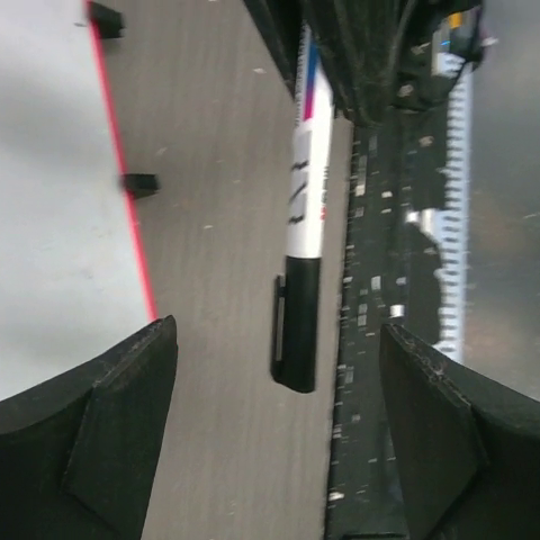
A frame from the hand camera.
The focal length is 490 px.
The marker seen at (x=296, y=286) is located 19 mm from the end effector's fingertips.
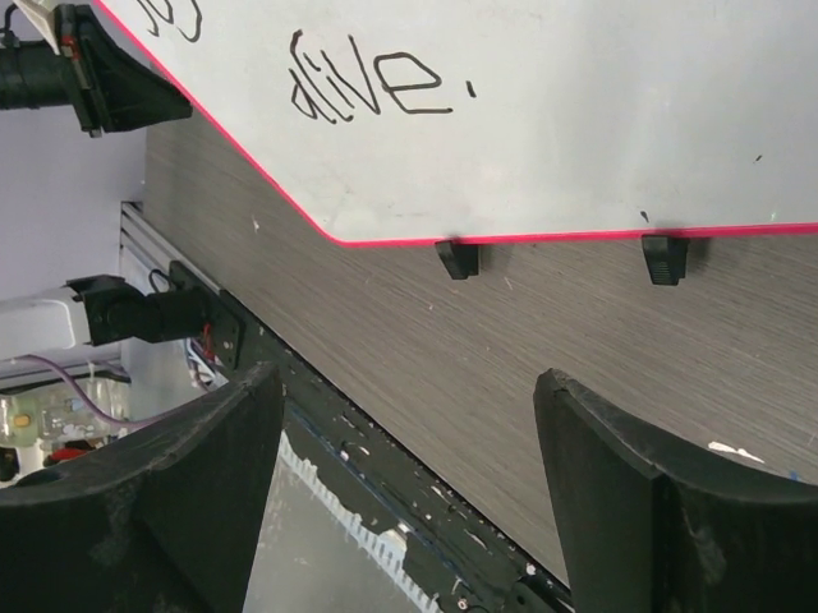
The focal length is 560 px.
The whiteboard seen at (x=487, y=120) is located 167 mm from the end effector's fingertips.
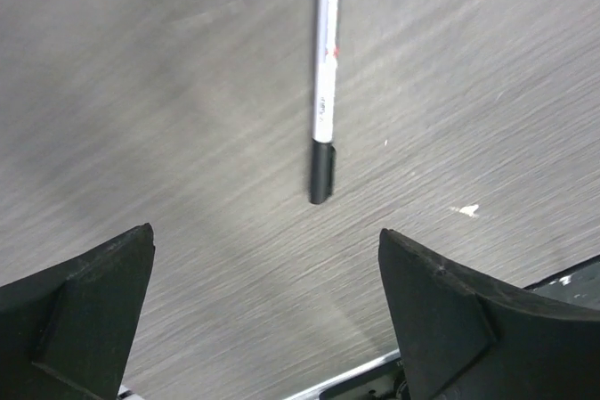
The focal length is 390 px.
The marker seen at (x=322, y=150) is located 93 mm from the end effector's fingertips.
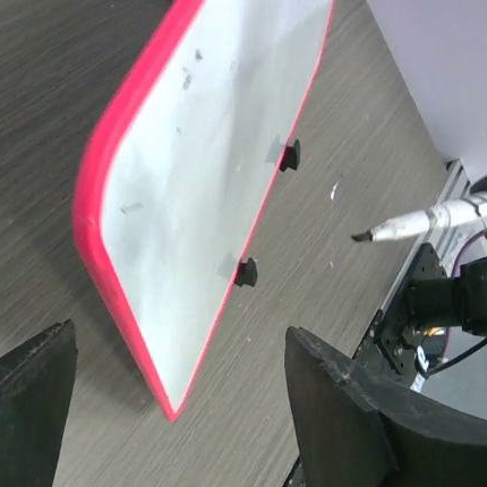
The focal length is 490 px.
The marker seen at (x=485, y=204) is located 124 mm from the end effector's fingertips.
